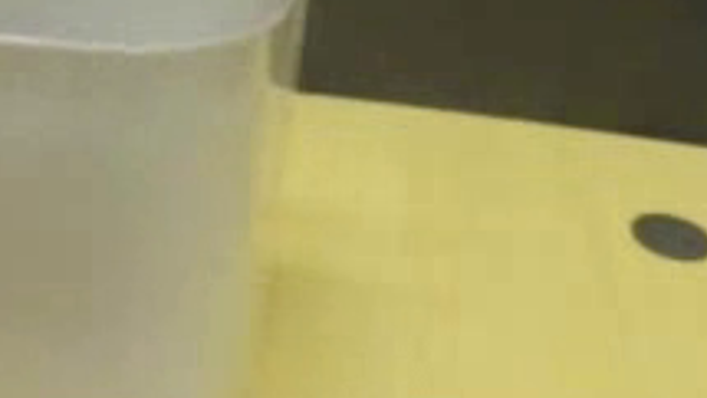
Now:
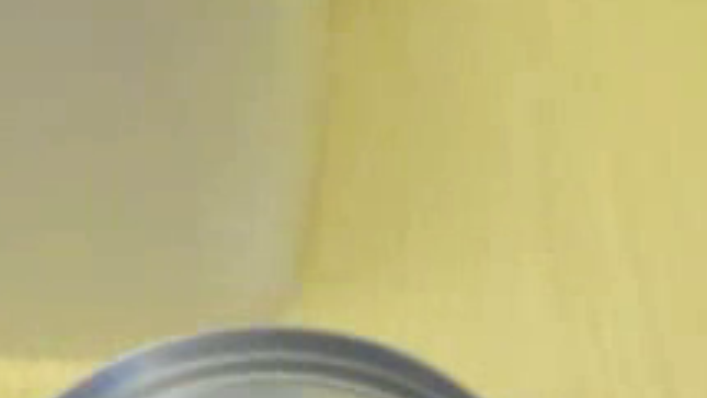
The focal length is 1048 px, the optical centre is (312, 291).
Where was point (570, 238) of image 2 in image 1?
out of view
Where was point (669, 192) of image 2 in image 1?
out of view
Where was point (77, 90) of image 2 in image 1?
out of view
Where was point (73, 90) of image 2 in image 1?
out of view
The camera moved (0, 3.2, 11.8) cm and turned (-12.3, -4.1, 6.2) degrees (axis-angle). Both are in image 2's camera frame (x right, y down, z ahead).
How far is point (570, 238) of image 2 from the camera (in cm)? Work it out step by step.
In image 1: out of view, so can't triangulate
Depth by eye: about 30.4 cm
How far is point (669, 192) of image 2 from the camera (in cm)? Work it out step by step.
In image 1: out of view, so can't triangulate
Depth by eye: about 31.7 cm
